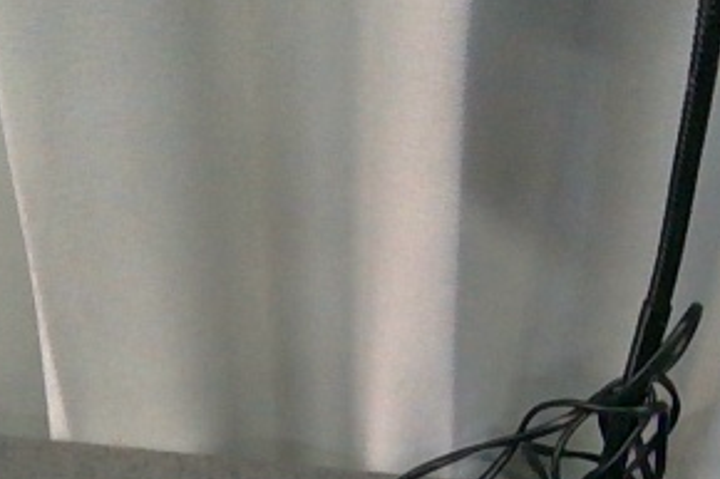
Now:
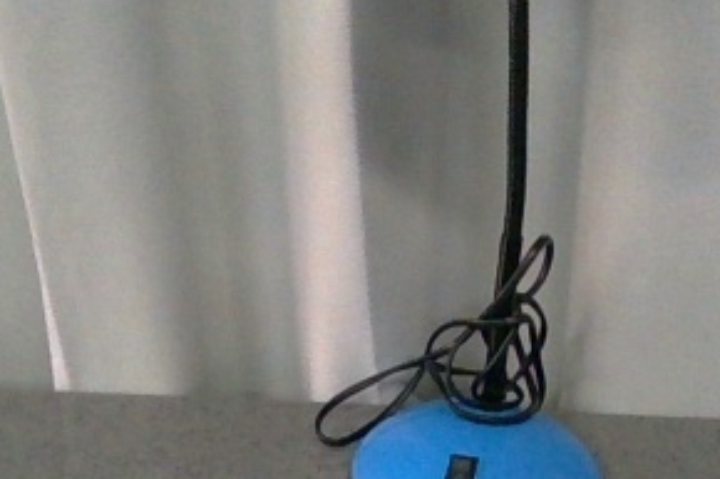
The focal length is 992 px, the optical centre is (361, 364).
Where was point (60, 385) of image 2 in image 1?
[57, 432]
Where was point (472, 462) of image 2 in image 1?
out of view
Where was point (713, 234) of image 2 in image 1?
out of view
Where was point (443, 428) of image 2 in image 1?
out of view
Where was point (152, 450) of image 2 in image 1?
out of view
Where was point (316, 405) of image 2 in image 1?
out of view
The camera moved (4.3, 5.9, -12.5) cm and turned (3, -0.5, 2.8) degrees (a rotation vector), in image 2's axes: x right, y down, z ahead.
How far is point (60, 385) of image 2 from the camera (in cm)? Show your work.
In image 1: (57, 432)
Lens distortion: small
With the camera's turn undone = (57, 432) rotated by (-3, 0.5, -2.8) degrees = (70, 499)
Disparity in y = 499 - 385 = 114 px
Pixels from centre = 499 - 364 = 135 px
Depth = (focal length * move down - pixels from centre * move ahead) / disparity = (992 * 5.9 - 135 * (-12.5)) / 114 = (5852.8 - (-1687.5)) / 114 = 7540.3 / 114 = 66.1 cm
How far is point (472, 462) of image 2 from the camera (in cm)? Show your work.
In image 1: out of view, so can't triangulate
Estimated depth ≈ 52.8 cm
